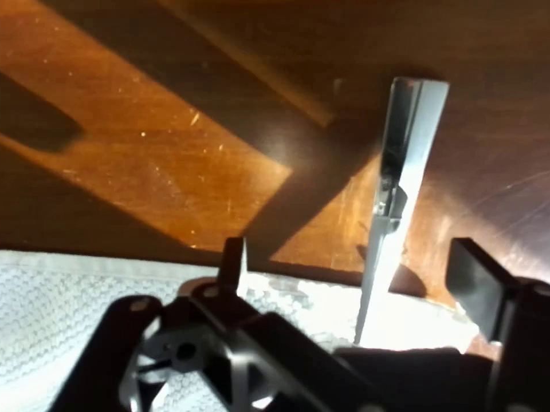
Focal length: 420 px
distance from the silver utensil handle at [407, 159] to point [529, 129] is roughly 44 millimetres
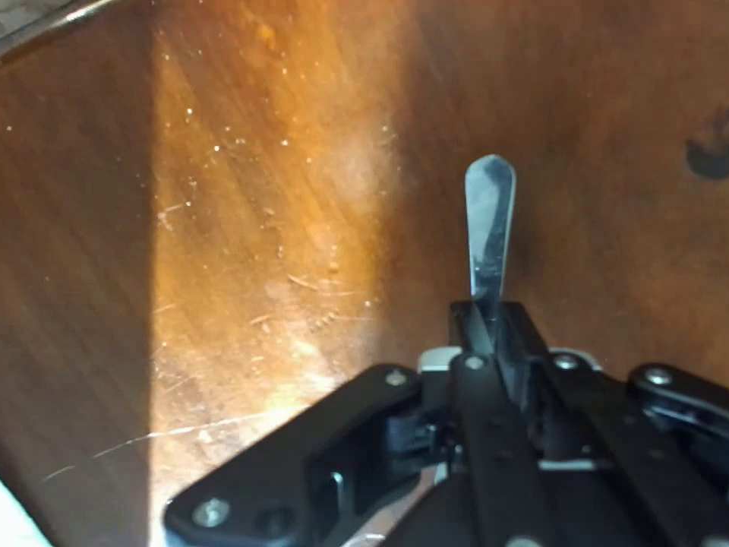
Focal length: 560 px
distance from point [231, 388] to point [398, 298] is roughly 68 millimetres
